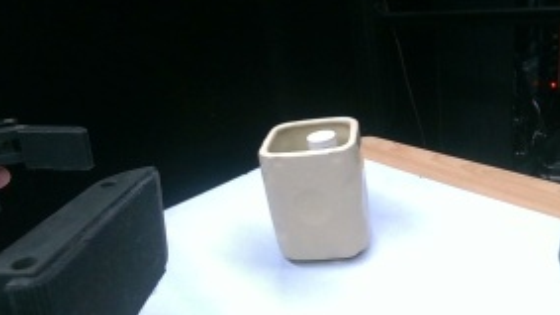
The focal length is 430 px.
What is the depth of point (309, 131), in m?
0.414
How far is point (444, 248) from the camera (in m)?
0.380
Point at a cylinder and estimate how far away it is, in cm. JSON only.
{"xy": [321, 137], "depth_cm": 38.6}
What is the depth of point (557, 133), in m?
1.973
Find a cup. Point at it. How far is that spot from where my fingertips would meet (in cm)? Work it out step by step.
Where the fingertips would meet: at (348, 181), depth ~ 11.2 cm
Cup: at (315, 189), depth ~ 35.0 cm
Forward = object depth - fingertip depth = 35.0 - 11.2 = 23.8 cm
Right of the fingertips ~ -0.8 cm
Down from the fingertips ~ 2.0 cm
Total distance = sqrt(forward**2 + right**2 + down**2) = sqrt(23.8**2 + (-0.8)**2 + 2.0**2) = 23.9 cm
